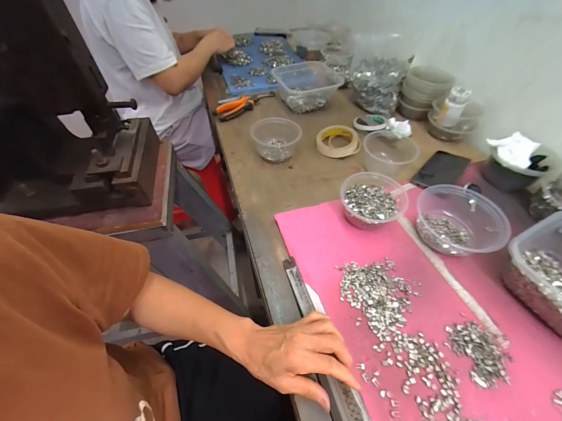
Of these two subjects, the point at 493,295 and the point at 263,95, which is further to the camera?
the point at 263,95

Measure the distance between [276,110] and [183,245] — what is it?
17.98 inches

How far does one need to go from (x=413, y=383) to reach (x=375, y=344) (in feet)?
0.187

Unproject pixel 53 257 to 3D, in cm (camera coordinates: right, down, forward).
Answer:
(-21.0, 4.4, 22.9)

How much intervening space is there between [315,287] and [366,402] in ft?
0.499

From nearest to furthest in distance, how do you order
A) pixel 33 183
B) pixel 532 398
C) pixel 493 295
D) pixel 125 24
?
1. pixel 532 398
2. pixel 493 295
3. pixel 33 183
4. pixel 125 24

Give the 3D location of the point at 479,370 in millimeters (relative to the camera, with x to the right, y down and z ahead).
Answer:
(255, 205, 319)

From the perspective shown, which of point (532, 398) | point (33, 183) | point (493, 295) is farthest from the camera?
point (33, 183)

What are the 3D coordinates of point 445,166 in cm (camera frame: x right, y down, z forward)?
(43.5, -11.6, 66.1)

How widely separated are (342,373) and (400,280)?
0.178m

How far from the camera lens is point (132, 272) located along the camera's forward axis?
326mm

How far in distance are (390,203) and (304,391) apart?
32.1cm

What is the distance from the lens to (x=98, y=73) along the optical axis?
17.76 inches

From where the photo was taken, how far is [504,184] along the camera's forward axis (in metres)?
0.529

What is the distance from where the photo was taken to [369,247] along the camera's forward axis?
0.438 meters

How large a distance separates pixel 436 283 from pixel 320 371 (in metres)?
0.241

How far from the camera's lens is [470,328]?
1.148 ft

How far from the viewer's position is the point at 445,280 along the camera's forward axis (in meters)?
0.402

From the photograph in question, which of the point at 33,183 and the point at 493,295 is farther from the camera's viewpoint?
the point at 33,183

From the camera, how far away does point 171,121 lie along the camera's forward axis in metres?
0.874

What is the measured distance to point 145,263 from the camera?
0.351 metres

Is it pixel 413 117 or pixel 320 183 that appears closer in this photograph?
pixel 320 183

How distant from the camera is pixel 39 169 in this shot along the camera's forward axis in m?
0.481
